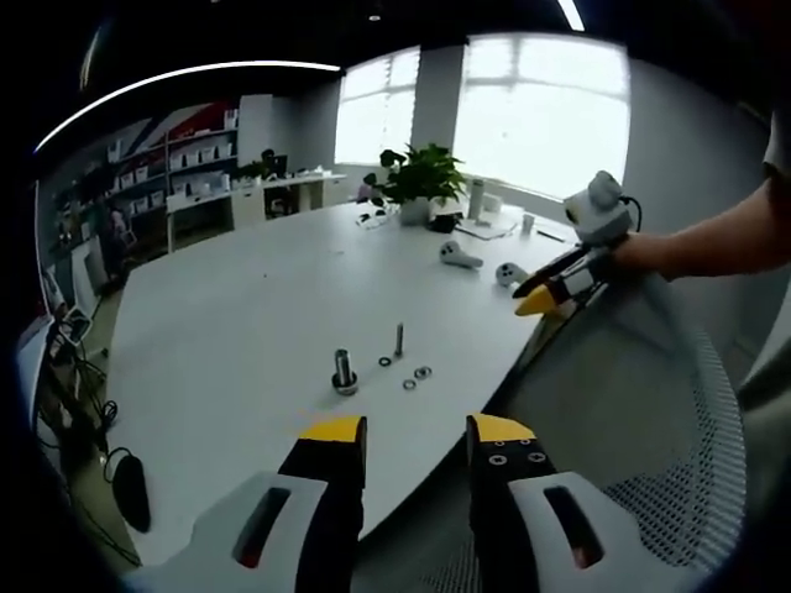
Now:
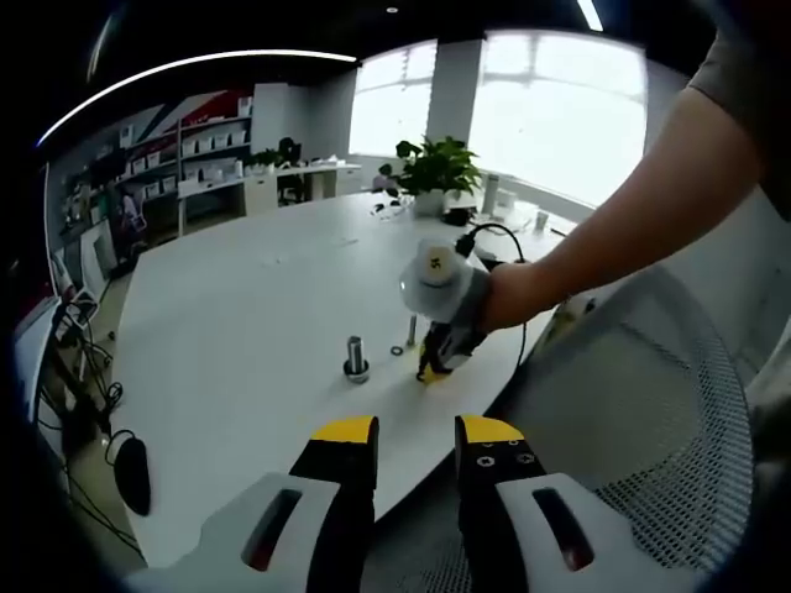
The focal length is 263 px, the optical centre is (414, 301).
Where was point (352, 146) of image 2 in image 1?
[338, 156]
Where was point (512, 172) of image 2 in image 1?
[496, 176]
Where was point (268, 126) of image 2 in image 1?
[254, 138]
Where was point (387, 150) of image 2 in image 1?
[372, 159]
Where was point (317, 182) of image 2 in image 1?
[303, 193]
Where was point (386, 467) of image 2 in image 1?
[378, 477]
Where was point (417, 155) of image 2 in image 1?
[401, 163]
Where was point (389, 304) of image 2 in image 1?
[377, 315]
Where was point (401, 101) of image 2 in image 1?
[385, 110]
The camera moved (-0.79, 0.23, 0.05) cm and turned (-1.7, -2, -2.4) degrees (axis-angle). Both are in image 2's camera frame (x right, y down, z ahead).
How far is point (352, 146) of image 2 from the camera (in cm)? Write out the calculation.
In image 1: (338, 156)
Lens distortion: too large to triangulate
Depth by eye ≈ 389.3 cm
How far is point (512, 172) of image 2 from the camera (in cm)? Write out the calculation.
In image 1: (496, 176)
Lens distortion: too large to triangulate
Depth by eye ≈ 236.5 cm
